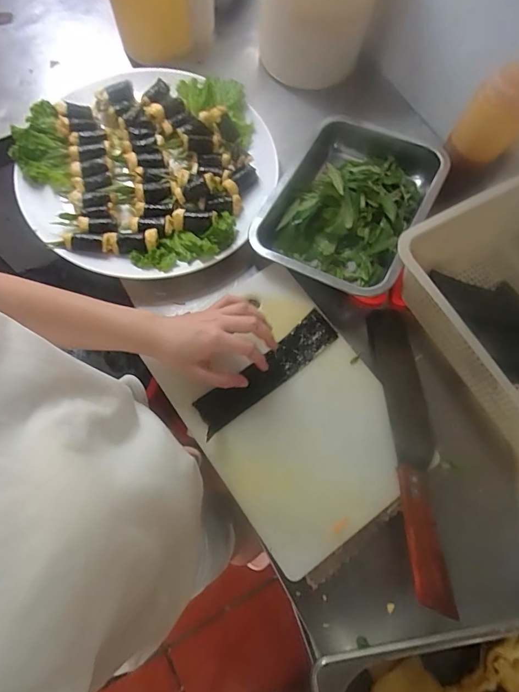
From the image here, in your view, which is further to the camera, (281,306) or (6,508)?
(281,306)

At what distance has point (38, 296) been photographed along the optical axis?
1.360 feet

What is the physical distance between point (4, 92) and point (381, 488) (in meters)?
0.813

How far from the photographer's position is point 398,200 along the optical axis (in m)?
0.563

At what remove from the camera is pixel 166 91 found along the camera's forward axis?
0.604 m

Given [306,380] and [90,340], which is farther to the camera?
[306,380]

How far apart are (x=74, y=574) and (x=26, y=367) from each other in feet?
0.449

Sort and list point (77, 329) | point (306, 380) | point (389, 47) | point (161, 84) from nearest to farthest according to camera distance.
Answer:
point (77, 329)
point (306, 380)
point (161, 84)
point (389, 47)

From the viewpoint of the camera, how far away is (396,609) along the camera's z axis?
1.429ft

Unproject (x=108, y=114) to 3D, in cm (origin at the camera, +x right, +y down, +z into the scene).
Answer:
(-21.4, -32.5, 58.3)

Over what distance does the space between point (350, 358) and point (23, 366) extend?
1.179 ft

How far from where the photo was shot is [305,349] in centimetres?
51.0

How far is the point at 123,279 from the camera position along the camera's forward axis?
52.5 cm

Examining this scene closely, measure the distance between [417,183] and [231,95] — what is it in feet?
0.961

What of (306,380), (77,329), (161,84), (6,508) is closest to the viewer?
(6,508)

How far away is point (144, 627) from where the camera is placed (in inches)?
12.76

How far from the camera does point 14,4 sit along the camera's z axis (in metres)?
0.718

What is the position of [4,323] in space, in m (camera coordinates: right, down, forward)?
(-0.172, -0.015, 0.275)

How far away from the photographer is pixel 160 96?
588 mm

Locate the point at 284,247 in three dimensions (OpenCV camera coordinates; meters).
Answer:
(0.034, -0.134, 0.570)

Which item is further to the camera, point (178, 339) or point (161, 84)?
point (161, 84)

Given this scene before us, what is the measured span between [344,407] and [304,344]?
0.091m

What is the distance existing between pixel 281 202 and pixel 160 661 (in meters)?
1.166
